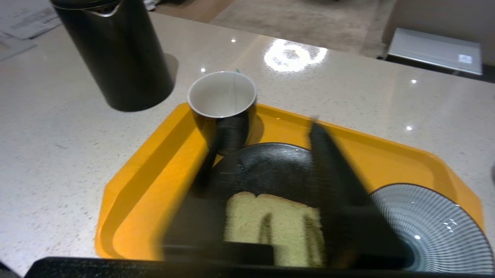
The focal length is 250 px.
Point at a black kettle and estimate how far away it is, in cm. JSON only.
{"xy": [116, 54], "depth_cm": 37.2}
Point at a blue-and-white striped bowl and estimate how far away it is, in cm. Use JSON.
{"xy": [433, 227], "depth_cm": 26.5}
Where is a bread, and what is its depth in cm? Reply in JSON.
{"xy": [270, 227], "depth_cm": 28.0}
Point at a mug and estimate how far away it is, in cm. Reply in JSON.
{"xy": [224, 108], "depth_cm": 37.1}
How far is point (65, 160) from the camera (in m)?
0.390
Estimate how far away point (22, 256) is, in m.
0.300
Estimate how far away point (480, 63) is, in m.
1.419
